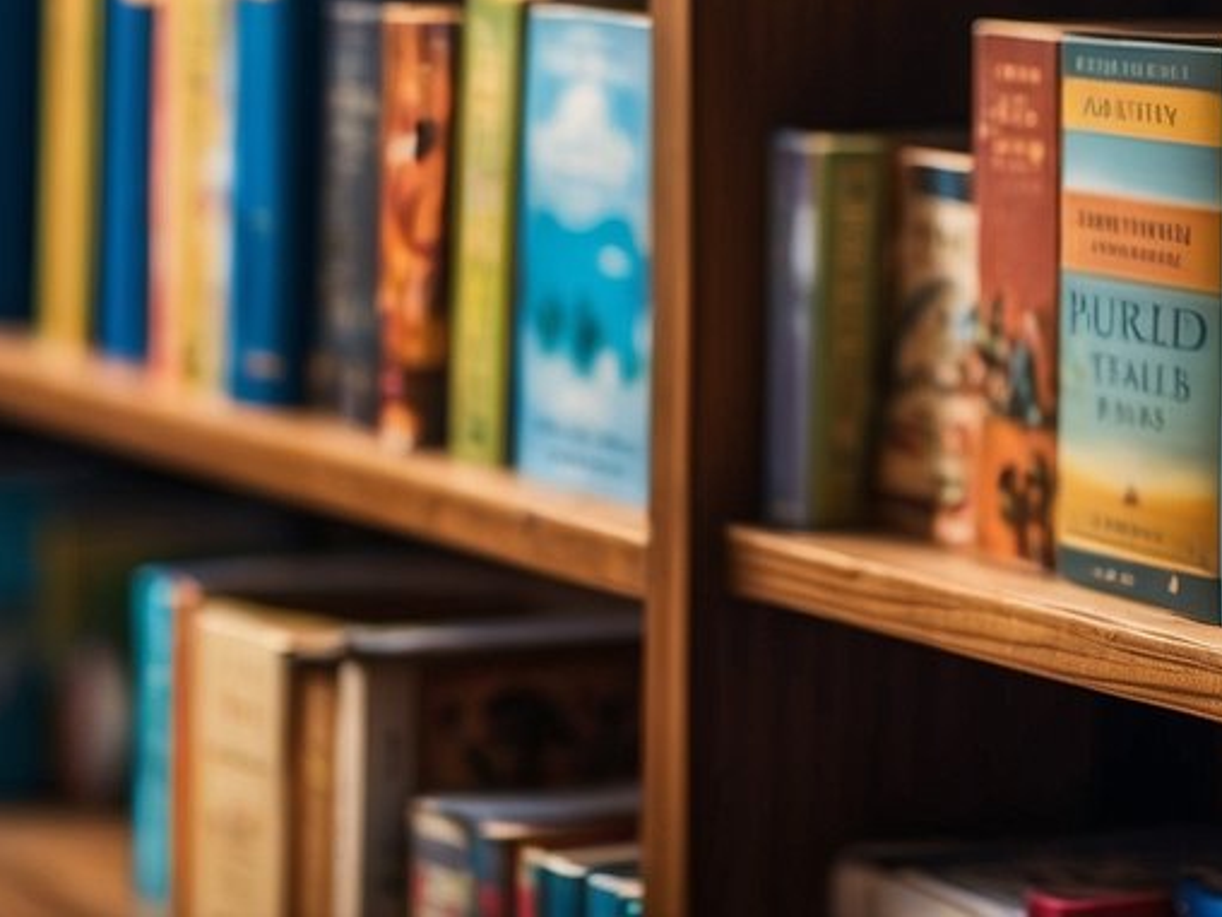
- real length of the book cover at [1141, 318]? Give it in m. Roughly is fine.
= 0.2
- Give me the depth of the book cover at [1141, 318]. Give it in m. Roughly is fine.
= 2.1
